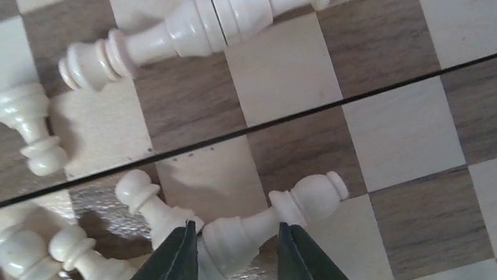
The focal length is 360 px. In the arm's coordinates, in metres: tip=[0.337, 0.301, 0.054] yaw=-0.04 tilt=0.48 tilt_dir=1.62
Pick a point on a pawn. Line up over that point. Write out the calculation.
Pawn: pixel (21, 107)
Going straight down, the gripper lands at: (238, 238)
Gap right in the image ≈ -0.064 m
Gap up in the image ≈ 0.037 m
Image right, in the arm's axes = (cos(yaw), sin(yaw)) = (cos(-0.04), sin(-0.04)) = (0.999, -0.040)
Image up, in the arm's axes = (-sin(yaw), cos(yaw)) = (0.040, 0.999)
Move = gap right · image right + gap up · image up = -0.064 · (0.999, -0.040) + 0.037 · (0.040, 0.999) = (-0.062, 0.040) m
New position = tip + move = (0.337, 0.301) + (-0.062, 0.040) = (0.275, 0.341) m
Length of the move = √((-0.062)² + 0.040²) = 0.074 m
Lined up before moving (within 0.02 m)? 0.074 ≥ 0.02, so no
